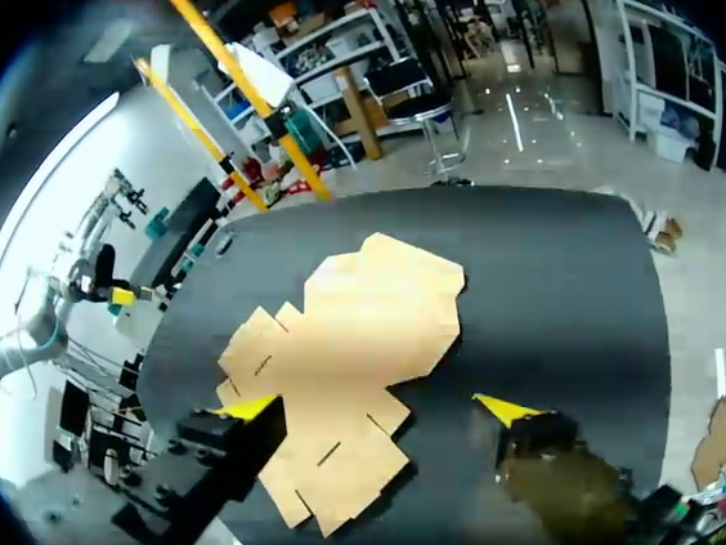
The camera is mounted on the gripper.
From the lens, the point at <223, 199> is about 3.30 metres away.
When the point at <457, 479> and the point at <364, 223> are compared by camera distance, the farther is the point at <364, 223>.
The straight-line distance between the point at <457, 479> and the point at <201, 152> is 3.94 metres.
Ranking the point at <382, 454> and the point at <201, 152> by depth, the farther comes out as the point at <201, 152>.
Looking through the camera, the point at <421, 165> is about 2.04 metres away.
